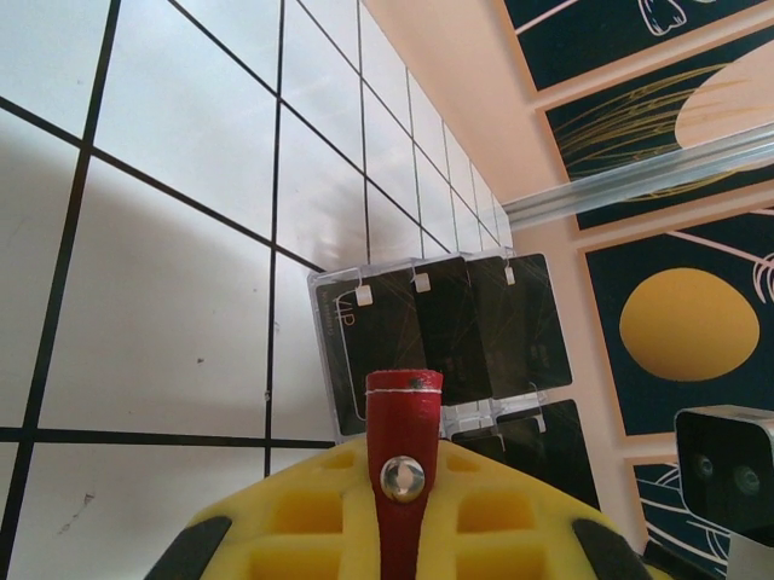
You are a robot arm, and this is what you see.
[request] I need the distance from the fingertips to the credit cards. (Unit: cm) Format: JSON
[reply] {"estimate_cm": 19.2}
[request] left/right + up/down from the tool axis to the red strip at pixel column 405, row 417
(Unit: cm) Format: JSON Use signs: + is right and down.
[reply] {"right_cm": 0.2, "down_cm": -2.3}
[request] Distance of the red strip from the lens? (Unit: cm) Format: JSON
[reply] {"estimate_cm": 7.2}
